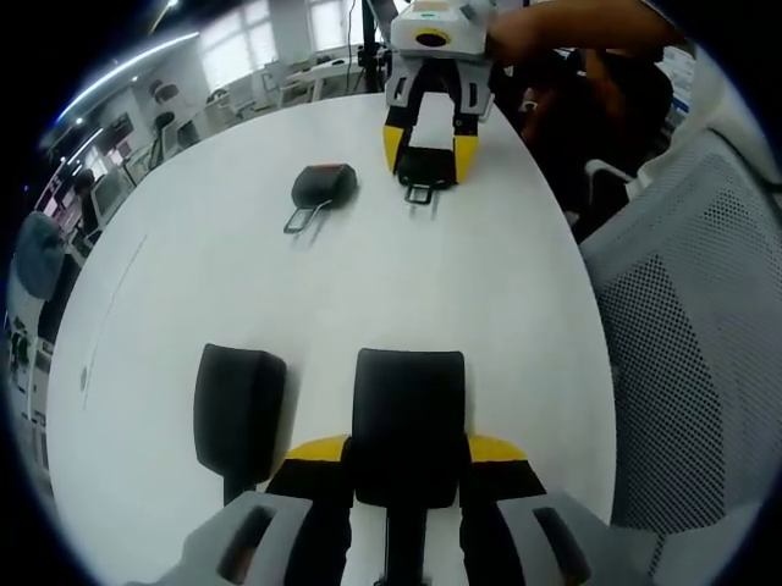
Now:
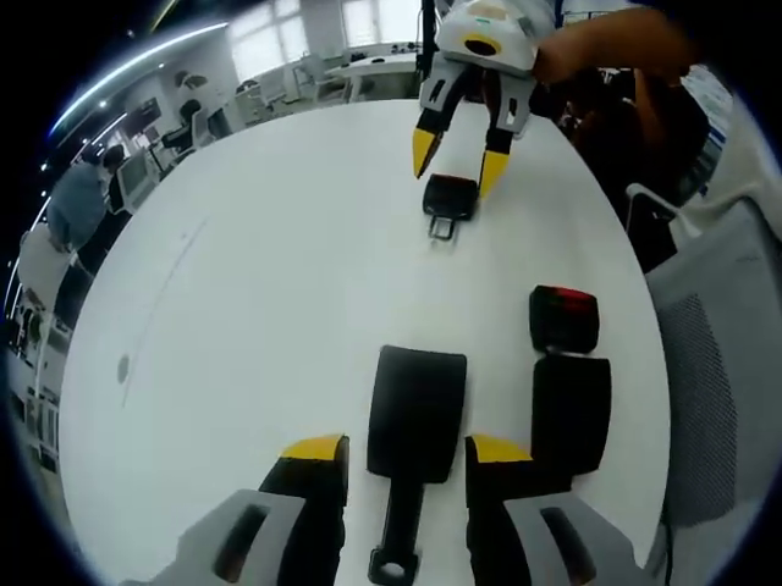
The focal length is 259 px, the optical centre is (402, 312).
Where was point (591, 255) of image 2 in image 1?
[494, 224]
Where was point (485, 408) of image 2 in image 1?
[310, 408]
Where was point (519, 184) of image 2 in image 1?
hidden
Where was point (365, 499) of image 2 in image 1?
[213, 487]
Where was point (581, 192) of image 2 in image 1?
[499, 160]
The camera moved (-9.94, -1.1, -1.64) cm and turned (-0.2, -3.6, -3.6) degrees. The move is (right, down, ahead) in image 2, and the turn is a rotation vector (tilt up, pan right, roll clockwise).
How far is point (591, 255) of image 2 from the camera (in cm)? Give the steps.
Match in image 1: (494, 224)
Lens distortion: too large to triangulate
Depth ≈ 20.7 cm
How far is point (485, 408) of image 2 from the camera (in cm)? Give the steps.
Match in image 1: (310, 408)
Lens distortion: too large to triangulate
Depth ≈ 15.2 cm
